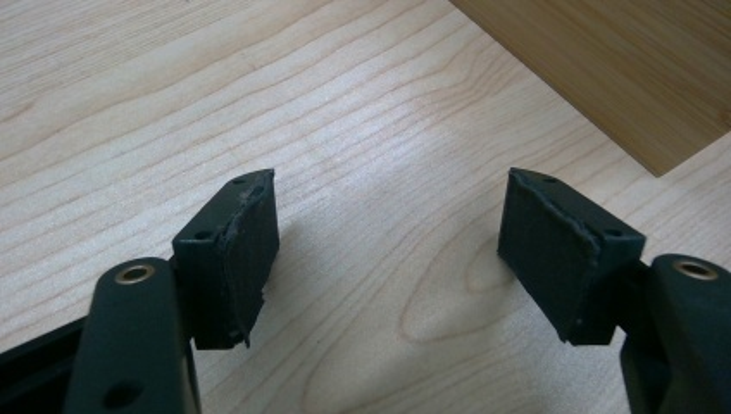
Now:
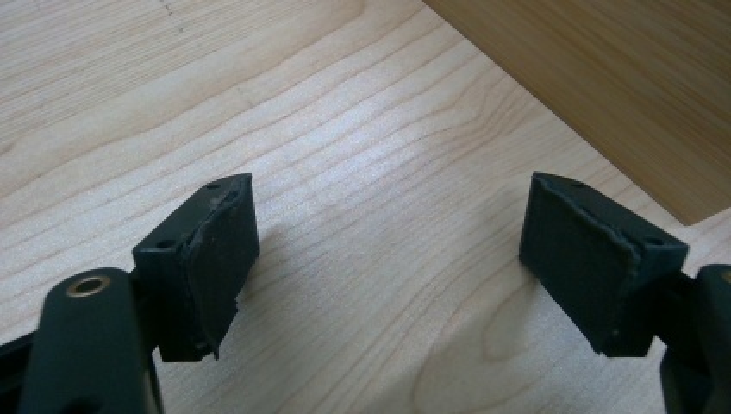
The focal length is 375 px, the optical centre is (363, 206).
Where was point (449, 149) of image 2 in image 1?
[438, 108]
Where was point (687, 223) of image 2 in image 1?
[657, 174]
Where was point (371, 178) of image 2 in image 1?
[366, 133]
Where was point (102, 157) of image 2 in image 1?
[116, 115]
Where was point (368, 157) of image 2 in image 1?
[363, 115]
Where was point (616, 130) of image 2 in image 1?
[593, 88]
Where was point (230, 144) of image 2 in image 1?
[234, 103]
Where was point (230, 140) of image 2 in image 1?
[234, 99]
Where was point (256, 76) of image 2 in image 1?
[258, 42]
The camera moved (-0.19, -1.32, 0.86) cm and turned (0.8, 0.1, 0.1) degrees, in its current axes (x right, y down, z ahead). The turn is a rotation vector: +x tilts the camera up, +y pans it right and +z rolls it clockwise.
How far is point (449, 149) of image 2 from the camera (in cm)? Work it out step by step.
In image 1: (438, 108)
Lens distortion: small
Corrected for the turn = (438, 108) rotated by (-0.8, -0.1, -0.1) degrees = (437, 113)
Parallax in y = 113 - 149 = -36 px
Pixels from centre = 113 - 206 = -93 px
Depth = (focal length * move down - pixels from centre * move ahead) / parallax = (375 * (-1.32) - (-93) * 0.86) / (-36) = (-495 - (-79.98)) / (-36) = -415.02 / (-36) = 11.5 cm
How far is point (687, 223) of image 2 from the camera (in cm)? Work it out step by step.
In image 1: (657, 174)
Lens distortion: small
Corrected for the turn = (657, 174) rotated by (-0.8, -0.1, -0.1) degrees = (656, 179)
Parallax in y = 179 - 223 = -44 px
Pixels from centre = 179 - 206 = -27 px
Depth = (focal length * move down - pixels from centre * move ahead) / parallax = (375 * (-1.32) - (-27) * 0.86) / (-44) = (-495 - (-23.22)) / (-44) = -471.78 / (-44) = 10.7 cm
